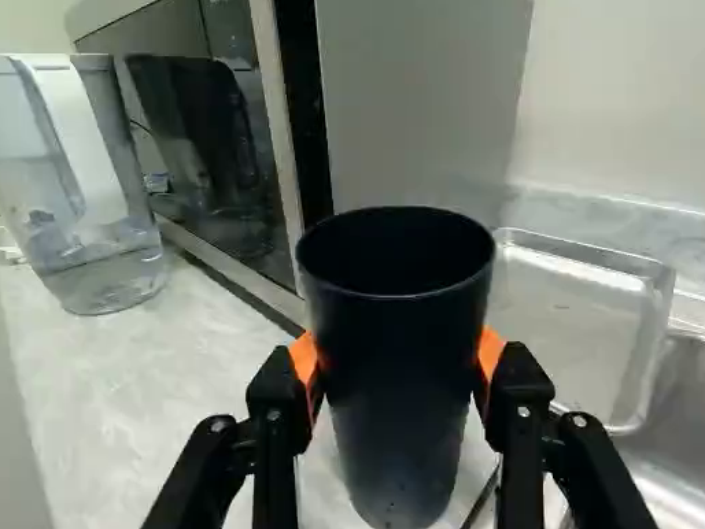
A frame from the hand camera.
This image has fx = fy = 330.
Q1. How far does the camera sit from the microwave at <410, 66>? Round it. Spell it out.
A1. twenty-seven centimetres

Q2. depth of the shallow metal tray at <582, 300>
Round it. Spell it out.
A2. thirty-five centimetres

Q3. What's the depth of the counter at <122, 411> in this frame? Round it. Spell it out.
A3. twenty-nine centimetres

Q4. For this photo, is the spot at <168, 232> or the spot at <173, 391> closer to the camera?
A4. the spot at <173, 391>

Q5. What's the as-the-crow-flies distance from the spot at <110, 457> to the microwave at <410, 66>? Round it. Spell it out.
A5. thirty-seven centimetres

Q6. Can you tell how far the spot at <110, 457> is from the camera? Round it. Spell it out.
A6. twenty-five centimetres

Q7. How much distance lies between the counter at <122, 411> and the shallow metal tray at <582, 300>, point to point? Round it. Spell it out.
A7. forty-seven centimetres

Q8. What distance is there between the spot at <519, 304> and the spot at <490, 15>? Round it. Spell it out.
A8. thirty-one centimetres

